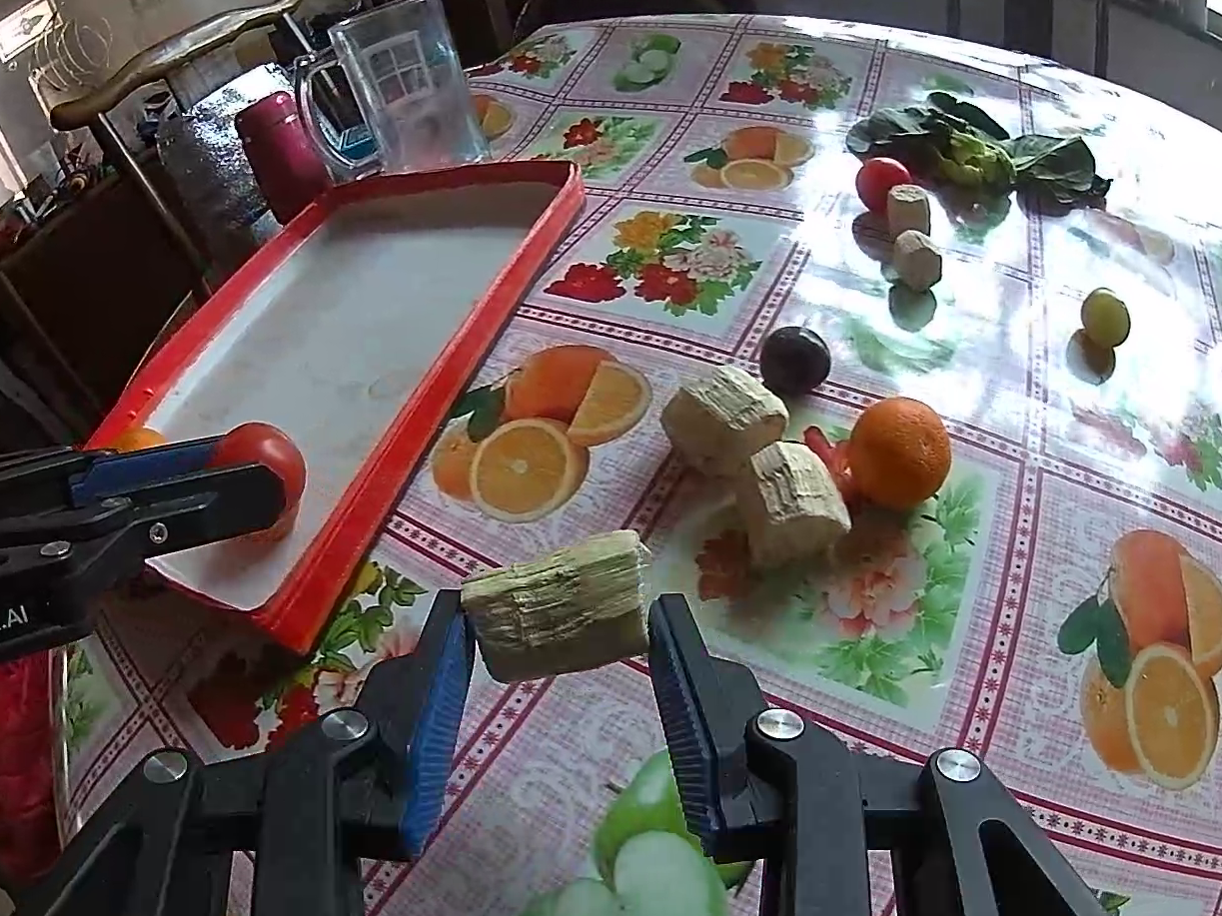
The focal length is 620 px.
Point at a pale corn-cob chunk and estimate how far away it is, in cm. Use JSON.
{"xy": [555, 609], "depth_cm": 11.0}
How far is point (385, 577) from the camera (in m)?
0.208
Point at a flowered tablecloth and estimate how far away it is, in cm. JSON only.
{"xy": [991, 641], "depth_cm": 14.1}
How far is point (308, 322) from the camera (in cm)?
33.8
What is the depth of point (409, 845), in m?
0.061
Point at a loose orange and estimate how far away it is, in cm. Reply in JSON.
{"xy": [899, 452], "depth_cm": 16.3}
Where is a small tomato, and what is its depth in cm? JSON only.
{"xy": [880, 181], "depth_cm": 26.6}
